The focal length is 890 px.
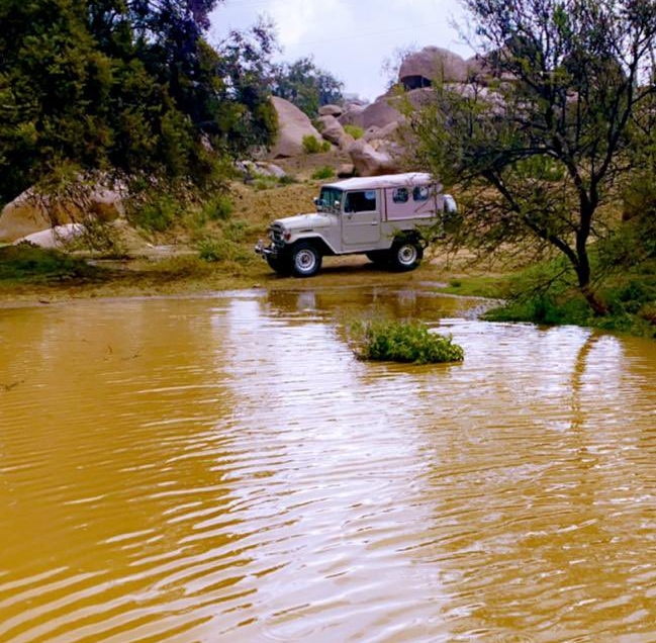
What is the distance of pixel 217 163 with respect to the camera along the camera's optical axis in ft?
68.3

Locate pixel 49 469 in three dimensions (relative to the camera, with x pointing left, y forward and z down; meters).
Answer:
(1.67, 5.33, 0.88)

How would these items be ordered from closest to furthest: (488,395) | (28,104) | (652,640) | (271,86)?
(652,640), (488,395), (28,104), (271,86)

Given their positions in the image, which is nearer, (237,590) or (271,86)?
(237,590)

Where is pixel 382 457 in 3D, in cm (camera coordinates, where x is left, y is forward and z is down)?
(-34, 552, 84)

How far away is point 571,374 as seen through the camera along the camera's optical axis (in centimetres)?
864

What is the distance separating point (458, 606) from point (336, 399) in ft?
12.8

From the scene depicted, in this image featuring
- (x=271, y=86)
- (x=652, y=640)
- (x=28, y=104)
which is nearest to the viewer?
(x=652, y=640)

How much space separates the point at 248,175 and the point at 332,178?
3264 mm

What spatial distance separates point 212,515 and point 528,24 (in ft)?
34.2

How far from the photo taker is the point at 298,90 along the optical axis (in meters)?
64.6

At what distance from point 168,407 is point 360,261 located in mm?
15670

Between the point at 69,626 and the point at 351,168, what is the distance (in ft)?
98.7

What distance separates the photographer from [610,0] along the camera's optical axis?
12062 millimetres

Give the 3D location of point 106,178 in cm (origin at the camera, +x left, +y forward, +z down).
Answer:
(479, 1933, -309)

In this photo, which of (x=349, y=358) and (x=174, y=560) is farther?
(x=349, y=358)

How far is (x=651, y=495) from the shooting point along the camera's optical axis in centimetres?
475

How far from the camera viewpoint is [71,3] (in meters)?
17.3

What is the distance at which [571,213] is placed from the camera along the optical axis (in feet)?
43.3

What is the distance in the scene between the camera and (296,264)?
19.7 meters

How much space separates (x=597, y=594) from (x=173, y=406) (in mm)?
4222

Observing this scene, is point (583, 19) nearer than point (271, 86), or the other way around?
point (583, 19)

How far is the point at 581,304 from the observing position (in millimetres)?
13852
